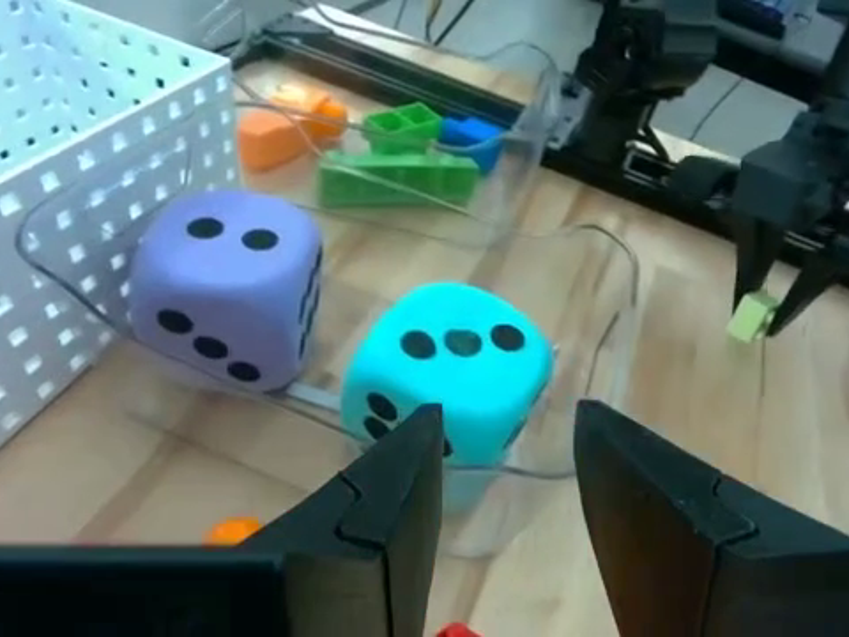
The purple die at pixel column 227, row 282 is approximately 9.1 centimeters in width.
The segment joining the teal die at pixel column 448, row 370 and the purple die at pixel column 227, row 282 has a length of 10.9 centimeters.
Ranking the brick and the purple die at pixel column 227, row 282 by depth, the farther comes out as the brick.
